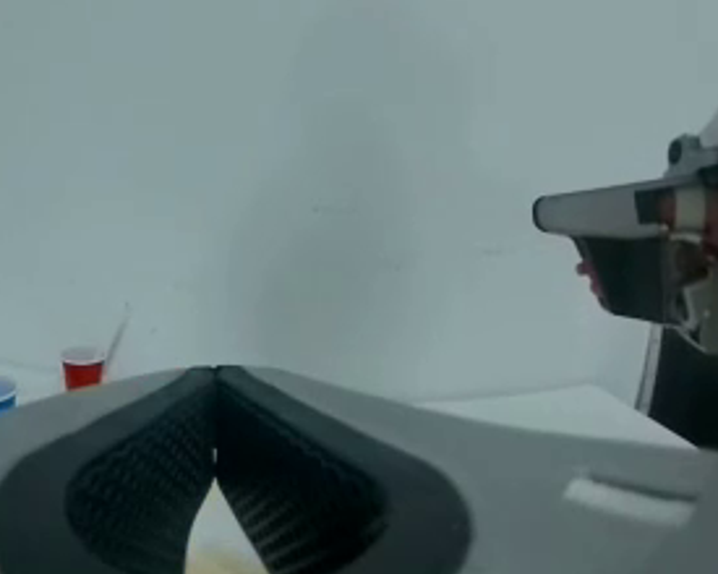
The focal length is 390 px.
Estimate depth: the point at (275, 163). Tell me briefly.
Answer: It's roughly 580 mm from the lens.
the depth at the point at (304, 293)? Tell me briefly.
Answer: 633 mm.
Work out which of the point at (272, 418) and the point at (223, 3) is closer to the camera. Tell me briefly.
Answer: The point at (272, 418) is nearer.
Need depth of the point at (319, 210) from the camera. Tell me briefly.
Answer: Looks like 611 mm.
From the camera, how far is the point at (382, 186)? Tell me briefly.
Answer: It's roughly 625 mm from the lens.
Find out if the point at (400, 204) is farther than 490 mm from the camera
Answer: Yes.
